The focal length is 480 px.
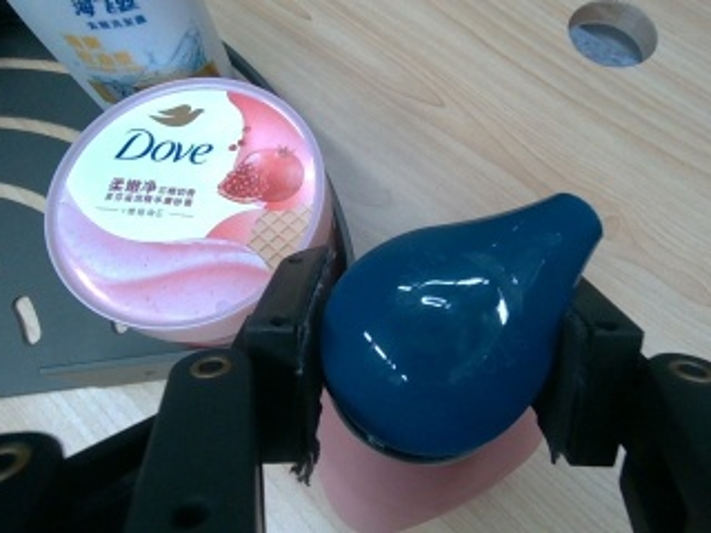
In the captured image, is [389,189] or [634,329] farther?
[389,189]

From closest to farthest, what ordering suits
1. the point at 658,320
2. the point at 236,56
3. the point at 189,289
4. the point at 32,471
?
the point at 32,471 < the point at 189,289 < the point at 658,320 < the point at 236,56

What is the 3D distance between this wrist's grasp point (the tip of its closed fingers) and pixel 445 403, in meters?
0.037

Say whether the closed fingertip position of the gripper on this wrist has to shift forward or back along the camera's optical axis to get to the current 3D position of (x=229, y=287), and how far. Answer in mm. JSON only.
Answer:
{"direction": "forward", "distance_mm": 42}

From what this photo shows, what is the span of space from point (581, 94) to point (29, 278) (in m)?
0.297

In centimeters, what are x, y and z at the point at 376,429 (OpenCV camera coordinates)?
(0.4, 2.8, 8.2)

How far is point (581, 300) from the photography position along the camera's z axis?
0.277ft

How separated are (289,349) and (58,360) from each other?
19.4 centimetres

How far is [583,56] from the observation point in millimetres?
264

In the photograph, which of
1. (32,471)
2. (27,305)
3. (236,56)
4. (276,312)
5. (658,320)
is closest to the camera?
(32,471)

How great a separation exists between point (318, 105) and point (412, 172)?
0.213ft

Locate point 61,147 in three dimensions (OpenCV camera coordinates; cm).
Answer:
(-15.7, -6.4, 26.2)

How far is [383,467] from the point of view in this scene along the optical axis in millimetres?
198

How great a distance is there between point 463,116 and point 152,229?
0.558 ft

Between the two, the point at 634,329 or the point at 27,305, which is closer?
the point at 634,329

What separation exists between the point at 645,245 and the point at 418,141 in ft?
0.401

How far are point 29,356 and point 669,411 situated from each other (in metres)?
0.250

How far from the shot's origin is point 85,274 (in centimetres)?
15.8

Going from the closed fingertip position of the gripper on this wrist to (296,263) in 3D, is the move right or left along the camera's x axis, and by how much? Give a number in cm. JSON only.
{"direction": "left", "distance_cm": 2.6}

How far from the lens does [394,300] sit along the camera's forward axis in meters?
0.084

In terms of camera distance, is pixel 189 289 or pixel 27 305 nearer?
pixel 189 289

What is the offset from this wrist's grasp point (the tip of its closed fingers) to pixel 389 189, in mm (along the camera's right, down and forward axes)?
(5, -45, 131)

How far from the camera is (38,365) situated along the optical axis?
0.727 feet

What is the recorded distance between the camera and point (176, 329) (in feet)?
0.495

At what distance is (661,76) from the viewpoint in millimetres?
258

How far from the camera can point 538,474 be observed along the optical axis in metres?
0.195

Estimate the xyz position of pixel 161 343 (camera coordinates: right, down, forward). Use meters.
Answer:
(-0.088, 0.035, 0.222)
